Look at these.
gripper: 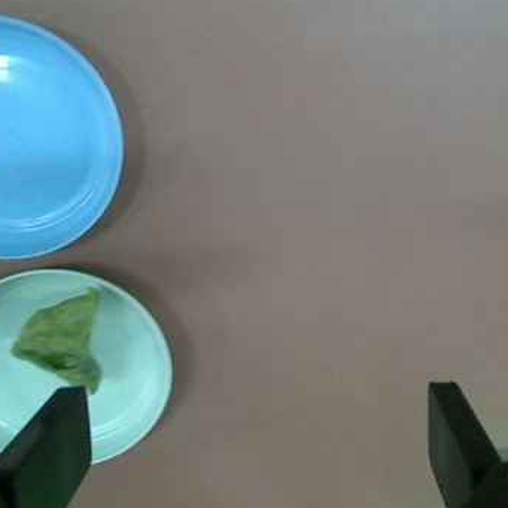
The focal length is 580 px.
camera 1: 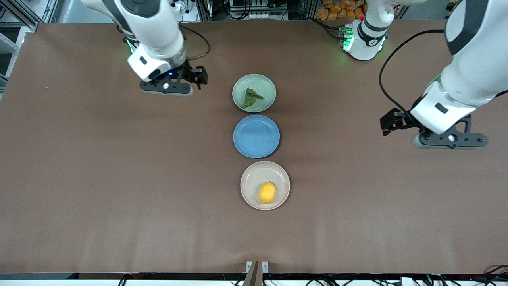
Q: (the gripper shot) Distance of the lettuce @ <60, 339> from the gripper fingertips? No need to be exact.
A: 14 inches
